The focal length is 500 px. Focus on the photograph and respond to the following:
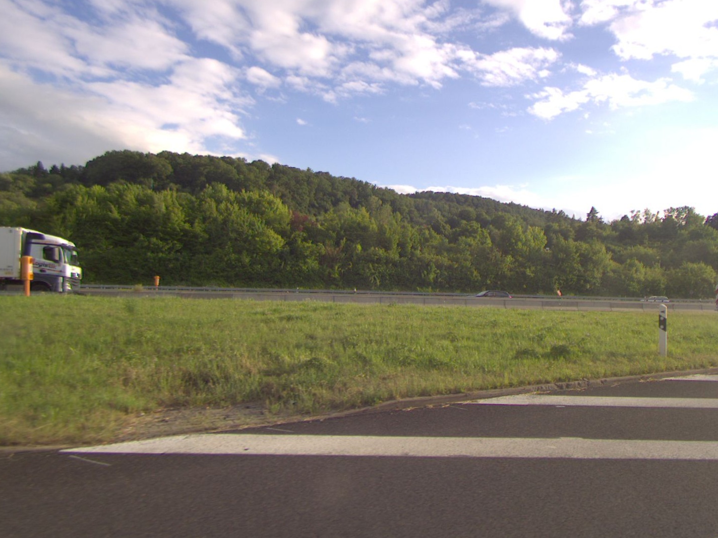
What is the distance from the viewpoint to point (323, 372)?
674 cm

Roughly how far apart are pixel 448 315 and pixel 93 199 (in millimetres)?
68535

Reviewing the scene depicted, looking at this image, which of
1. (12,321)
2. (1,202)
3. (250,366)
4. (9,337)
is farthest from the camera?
(1,202)

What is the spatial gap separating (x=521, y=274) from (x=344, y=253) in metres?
28.8

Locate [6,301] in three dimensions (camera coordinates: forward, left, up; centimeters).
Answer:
(1111, 747, -68)

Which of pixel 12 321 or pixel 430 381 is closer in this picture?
pixel 430 381

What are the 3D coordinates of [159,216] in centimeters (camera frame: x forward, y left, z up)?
(6638, 2567, 652)

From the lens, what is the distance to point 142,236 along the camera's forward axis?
211ft

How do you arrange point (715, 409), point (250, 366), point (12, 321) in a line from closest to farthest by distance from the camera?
point (715, 409), point (250, 366), point (12, 321)

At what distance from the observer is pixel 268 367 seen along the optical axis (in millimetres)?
7270

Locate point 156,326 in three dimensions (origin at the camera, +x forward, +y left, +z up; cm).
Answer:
(924, 364, -101)

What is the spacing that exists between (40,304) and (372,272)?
60269 millimetres

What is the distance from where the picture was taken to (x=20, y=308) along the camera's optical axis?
10267 millimetres

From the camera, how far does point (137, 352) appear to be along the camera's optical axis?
7.68 meters

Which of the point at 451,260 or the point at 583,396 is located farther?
the point at 451,260

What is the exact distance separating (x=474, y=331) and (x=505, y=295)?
30.6 m

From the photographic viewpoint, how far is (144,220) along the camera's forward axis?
66664 millimetres

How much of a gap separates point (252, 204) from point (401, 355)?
69432 mm

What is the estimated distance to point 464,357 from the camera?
7.73m

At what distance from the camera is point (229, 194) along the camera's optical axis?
73.6m

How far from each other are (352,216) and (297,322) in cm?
6786

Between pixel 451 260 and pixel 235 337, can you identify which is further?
pixel 451 260

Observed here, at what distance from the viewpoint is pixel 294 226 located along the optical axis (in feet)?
236
